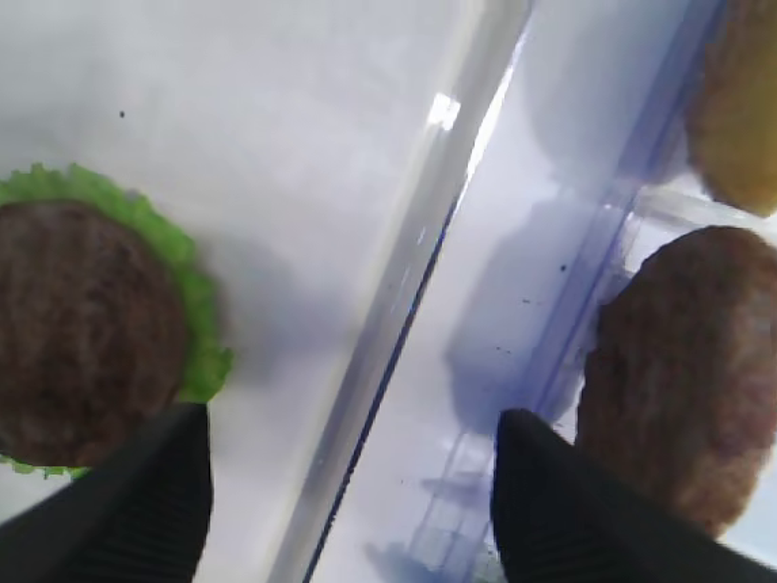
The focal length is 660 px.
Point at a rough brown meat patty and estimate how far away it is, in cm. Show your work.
Pixel: (57, 324)
Edges: (56, 201), (56, 464)
Size in the image = 464 - 201 = 263 px
True size ~ 8.9 cm
Distance from the camera = focal length * true size / size in the image = 660 * 8.9 / 263 = 22.3 cm
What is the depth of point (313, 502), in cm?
26.7
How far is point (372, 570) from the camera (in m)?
0.271
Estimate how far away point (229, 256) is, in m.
0.249
